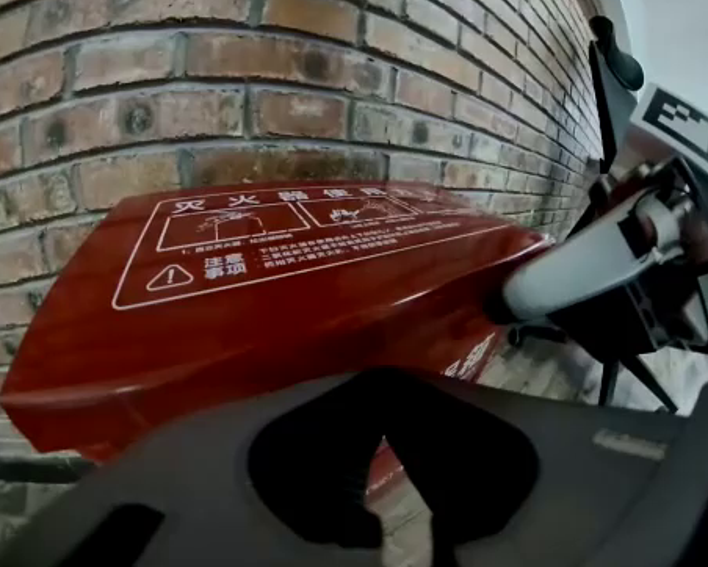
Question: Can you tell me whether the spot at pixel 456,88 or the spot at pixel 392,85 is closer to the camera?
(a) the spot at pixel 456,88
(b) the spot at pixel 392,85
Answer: b

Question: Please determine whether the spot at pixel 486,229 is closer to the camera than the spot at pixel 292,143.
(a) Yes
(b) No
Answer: a

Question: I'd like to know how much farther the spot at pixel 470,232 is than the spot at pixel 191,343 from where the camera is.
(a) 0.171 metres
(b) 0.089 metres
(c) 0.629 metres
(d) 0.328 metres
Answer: b

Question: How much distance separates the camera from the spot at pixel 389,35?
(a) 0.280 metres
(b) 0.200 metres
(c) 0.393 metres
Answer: b

